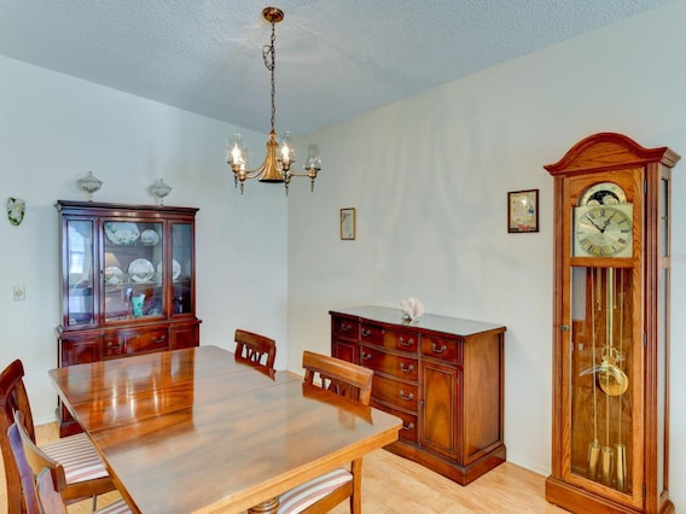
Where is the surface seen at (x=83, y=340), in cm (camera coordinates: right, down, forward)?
(-204, 66, 320)

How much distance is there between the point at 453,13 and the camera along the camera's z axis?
93.2 inches

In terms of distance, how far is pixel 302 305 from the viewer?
4738 millimetres

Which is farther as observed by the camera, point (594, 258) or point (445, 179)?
point (445, 179)

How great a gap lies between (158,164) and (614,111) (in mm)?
3650

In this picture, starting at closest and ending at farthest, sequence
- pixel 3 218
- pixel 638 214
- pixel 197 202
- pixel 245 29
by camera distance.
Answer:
pixel 638 214, pixel 245 29, pixel 3 218, pixel 197 202

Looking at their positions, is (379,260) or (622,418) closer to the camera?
(622,418)

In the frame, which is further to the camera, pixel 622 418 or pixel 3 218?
pixel 3 218

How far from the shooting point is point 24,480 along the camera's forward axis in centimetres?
126

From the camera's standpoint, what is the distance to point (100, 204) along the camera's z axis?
3.25m

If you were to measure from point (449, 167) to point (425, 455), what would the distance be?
6.92 feet

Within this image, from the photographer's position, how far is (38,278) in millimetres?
3306

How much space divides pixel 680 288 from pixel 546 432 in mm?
1181

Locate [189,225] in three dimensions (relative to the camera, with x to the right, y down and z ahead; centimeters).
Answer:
(-142, -29, 377)

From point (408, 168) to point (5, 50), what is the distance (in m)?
3.22

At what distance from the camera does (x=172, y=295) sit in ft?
12.0

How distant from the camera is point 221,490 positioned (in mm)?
1108

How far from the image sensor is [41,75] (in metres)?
3.28

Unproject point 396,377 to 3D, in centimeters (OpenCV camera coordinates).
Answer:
(38, 86, 298)

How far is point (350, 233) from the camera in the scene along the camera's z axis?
4.14m

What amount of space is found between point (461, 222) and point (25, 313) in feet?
11.6

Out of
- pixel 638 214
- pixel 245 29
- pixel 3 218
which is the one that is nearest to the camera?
pixel 638 214

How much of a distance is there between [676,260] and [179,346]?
3610 millimetres
